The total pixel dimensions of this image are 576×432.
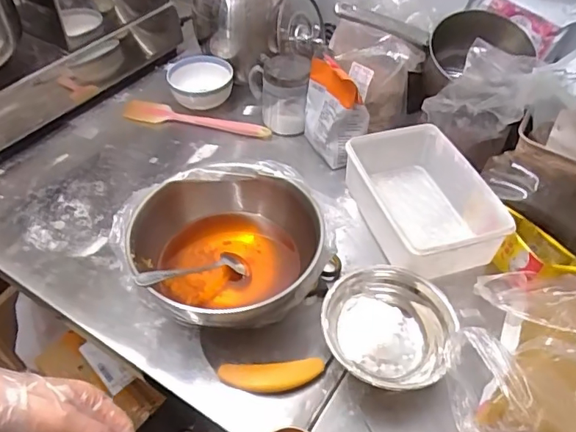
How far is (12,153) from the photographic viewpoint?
77.0 centimetres

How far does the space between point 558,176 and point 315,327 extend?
0.368 m

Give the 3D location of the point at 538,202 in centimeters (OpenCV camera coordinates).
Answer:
(31.6, -1.7, 64.4)

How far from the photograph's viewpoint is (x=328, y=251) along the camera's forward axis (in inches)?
24.06

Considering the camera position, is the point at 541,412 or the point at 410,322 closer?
the point at 541,412

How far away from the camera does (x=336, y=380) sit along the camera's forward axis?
1.825 ft

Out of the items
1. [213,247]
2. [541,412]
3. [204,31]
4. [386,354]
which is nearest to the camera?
[541,412]

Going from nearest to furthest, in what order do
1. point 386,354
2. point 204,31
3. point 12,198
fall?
point 386,354
point 12,198
point 204,31

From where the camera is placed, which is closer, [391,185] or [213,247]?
[213,247]

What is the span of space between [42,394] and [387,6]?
647 mm

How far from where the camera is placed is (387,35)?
2.379ft

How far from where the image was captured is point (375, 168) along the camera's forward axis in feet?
2.483

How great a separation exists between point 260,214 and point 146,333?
8.04 inches

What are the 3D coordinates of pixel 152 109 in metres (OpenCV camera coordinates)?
(-0.222, -0.174, 0.836)

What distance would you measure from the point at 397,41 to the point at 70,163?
1.694 feet

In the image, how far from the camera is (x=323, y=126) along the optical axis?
748mm

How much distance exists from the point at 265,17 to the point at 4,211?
0.482m

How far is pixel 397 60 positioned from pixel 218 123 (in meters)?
0.294

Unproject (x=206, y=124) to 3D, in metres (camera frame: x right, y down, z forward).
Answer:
(-0.131, -0.148, 0.826)

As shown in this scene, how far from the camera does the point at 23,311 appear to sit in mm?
970

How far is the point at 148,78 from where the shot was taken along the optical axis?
90.8cm

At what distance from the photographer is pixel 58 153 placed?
0.783m

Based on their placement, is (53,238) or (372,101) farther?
(372,101)
